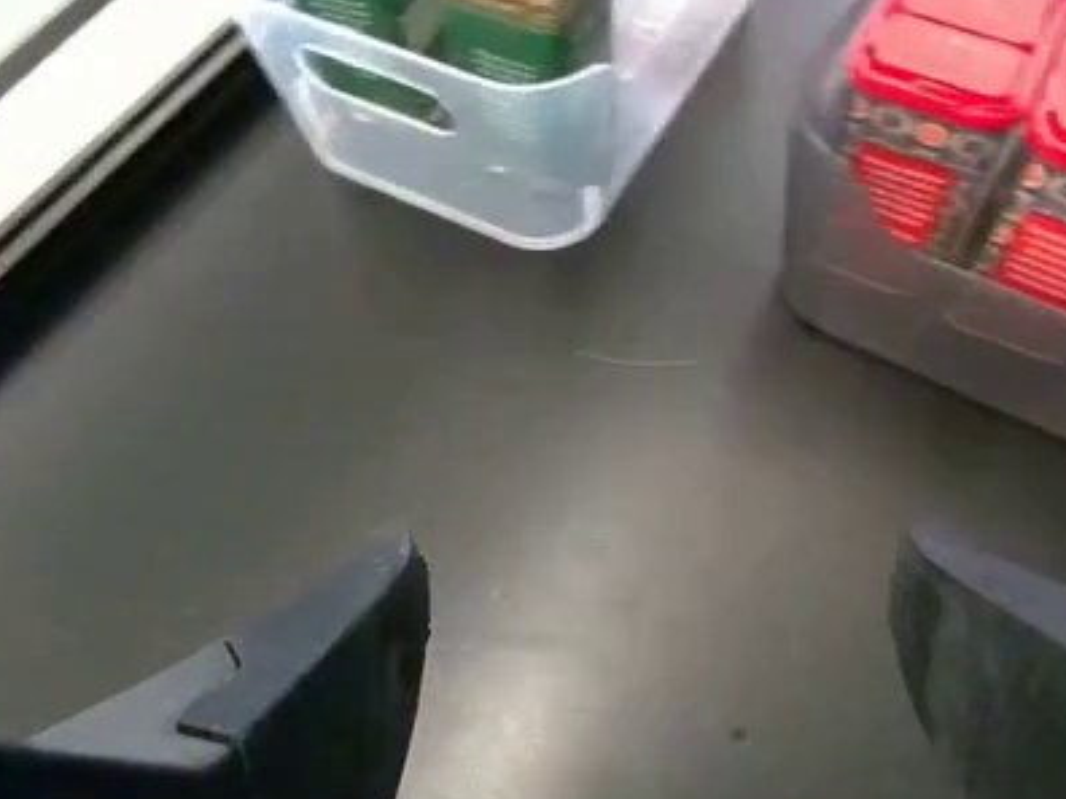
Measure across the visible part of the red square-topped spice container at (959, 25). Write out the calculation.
True span ≈ 4.8 cm
Opposite edges: (849, 54), (1019, 123)
Span in the image = √((1019 - 849)² + (123 - 54)²) = 183 px
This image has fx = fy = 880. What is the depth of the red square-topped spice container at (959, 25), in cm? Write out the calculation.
Depth = focal length × true span / span in the image = 880 × 4.8 / 183 = 23.1 cm
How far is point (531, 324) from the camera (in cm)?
30.1
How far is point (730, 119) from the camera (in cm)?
34.3
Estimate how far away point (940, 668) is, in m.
0.091
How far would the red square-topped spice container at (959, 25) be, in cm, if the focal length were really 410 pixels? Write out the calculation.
Depth = focal length × true span / span in the image = 410 × 4.8 / 183 = 10.8 cm
